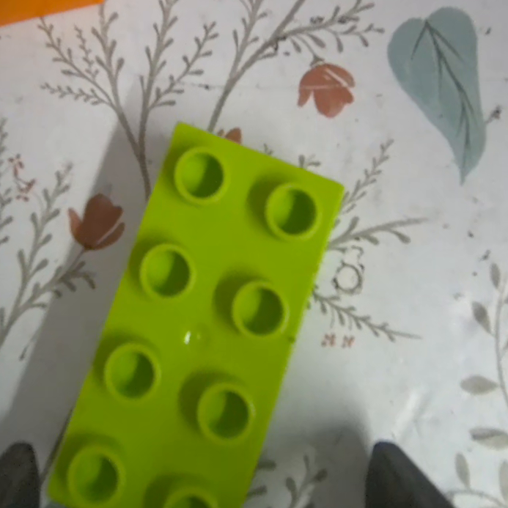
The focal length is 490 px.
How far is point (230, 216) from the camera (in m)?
0.089
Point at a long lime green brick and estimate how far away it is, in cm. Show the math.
Pixel: (163, 441)
Endpoints: (108, 314), (282, 377)
Span in pixels = sqrt((282 - 108)^2 + (377 - 314)^2) = 185 px
True span: about 3.2 cm
Depth = focal length * true span / span in pixels = 490 * 3.2 / 185 = 8.5 cm
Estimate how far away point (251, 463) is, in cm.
8.3
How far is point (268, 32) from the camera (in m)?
0.103
